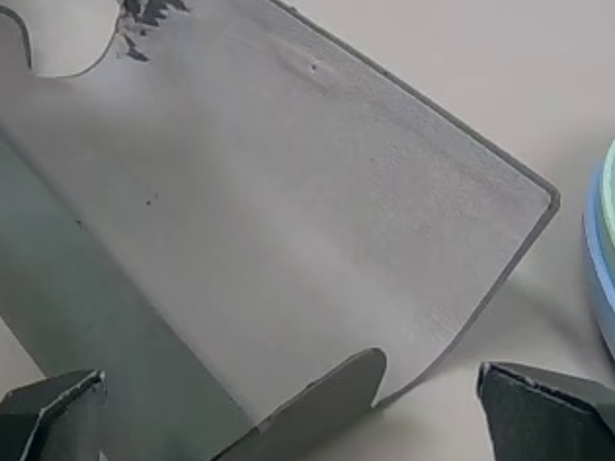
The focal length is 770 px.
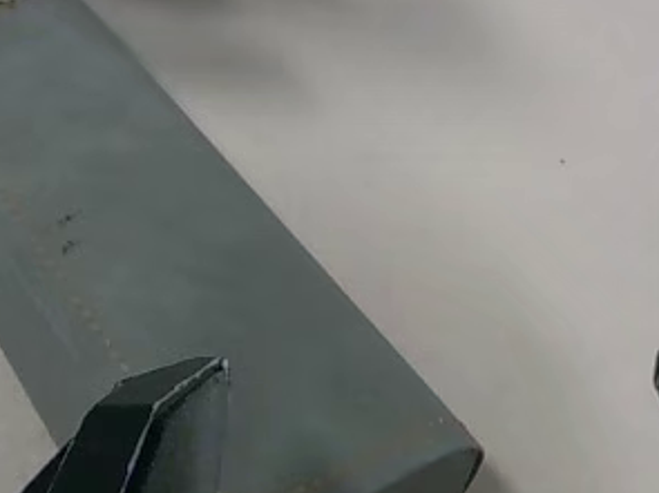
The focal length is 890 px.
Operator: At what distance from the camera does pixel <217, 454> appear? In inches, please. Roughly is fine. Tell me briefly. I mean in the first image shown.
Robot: Seen from the camera, pixel <217, 454> lies at a depth of 5 in.
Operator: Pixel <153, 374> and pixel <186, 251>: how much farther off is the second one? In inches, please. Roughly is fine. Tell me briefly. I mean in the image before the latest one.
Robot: Compared with pixel <153, 374>, pixel <186, 251> is farther from the lens by 2 in.
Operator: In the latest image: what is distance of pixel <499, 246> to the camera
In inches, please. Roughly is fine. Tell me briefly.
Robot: From where the picture was taken, pixel <499, 246> is about 9 in away.
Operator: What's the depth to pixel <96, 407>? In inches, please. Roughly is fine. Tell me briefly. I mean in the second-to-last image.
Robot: Pixel <96, 407> is at a depth of 4 in.
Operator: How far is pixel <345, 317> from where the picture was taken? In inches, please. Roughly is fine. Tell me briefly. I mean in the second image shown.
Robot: Looking through the camera, pixel <345, 317> is about 6 in away.
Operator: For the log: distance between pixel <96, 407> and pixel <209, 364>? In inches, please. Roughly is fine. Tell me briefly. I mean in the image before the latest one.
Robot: The distance of pixel <96, 407> from pixel <209, 364> is about 3 in.
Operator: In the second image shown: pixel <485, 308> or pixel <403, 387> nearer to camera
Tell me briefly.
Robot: Comparing pixel <485, 308> with pixel <403, 387>, the nearer to the camera is pixel <403, 387>.
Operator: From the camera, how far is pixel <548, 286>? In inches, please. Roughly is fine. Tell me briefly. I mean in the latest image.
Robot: Looking through the camera, pixel <548, 286> is about 8 in away.
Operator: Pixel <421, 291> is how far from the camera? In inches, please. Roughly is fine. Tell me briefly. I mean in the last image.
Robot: Pixel <421, 291> lies at roughly 8 in from the camera.
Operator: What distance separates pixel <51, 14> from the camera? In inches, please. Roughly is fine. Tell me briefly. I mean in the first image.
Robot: Looking through the camera, pixel <51, 14> is about 11 in away.
